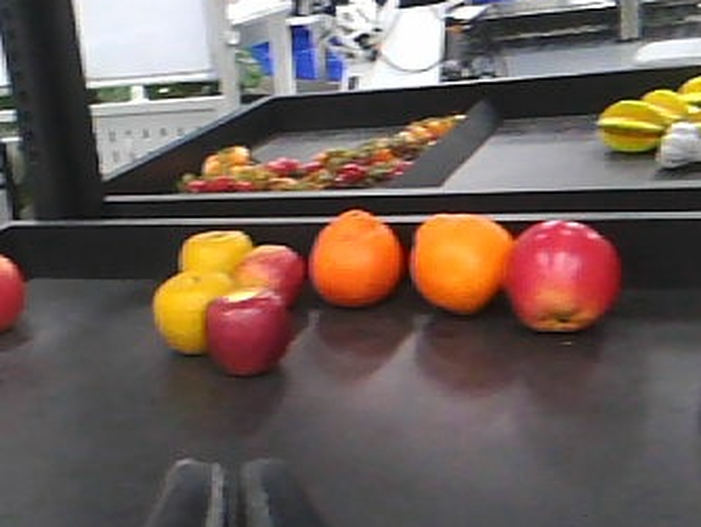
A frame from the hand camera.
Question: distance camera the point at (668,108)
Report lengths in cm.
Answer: 154.7 centimeters

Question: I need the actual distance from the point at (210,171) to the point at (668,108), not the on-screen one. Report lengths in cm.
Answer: 67.7 centimeters

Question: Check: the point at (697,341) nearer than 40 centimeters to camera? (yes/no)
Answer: no

